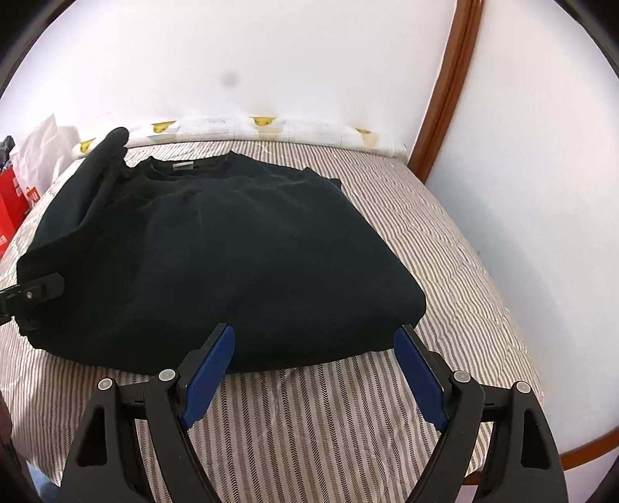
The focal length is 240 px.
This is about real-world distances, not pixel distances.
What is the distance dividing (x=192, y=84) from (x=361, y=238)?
0.548 m

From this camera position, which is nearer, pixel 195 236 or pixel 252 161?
pixel 195 236

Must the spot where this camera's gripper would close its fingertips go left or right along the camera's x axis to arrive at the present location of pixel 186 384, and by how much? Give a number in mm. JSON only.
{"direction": "left", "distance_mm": 45}

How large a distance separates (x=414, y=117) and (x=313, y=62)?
1.064 feet

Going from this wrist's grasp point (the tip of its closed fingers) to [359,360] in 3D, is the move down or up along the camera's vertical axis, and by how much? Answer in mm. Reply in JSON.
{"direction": "down", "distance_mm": 51}

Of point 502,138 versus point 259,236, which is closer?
point 259,236

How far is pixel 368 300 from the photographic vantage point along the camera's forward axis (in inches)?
7.44

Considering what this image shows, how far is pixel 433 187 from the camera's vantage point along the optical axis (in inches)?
23.88

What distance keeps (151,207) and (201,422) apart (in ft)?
0.794

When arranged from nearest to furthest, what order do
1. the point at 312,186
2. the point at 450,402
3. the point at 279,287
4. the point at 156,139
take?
the point at 450,402 → the point at 279,287 → the point at 312,186 → the point at 156,139

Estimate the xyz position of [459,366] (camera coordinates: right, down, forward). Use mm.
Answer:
(151, 113, 201)

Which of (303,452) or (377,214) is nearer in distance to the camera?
(303,452)

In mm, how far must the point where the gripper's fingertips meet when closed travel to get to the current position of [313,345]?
48

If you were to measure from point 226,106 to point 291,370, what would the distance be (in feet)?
1.909

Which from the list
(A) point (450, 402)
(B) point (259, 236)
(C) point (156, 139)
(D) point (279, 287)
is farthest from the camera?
(C) point (156, 139)

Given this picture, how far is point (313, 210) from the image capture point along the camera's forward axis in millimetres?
277

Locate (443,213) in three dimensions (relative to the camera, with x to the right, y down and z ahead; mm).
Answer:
(261, -94, 433)

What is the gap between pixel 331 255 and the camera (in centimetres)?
22.5

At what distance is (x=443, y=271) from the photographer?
304 mm

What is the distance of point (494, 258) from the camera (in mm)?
429

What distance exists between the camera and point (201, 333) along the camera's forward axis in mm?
155

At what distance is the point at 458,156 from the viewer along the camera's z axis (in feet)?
1.647

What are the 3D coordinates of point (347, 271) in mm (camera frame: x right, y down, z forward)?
(28, 11, 211)

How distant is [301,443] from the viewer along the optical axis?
0.134 metres

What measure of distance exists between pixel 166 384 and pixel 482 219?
0.612m

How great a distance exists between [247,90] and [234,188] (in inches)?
13.97

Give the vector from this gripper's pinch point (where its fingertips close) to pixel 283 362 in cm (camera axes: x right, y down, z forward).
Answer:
(-2.5, 3.9, 3.4)
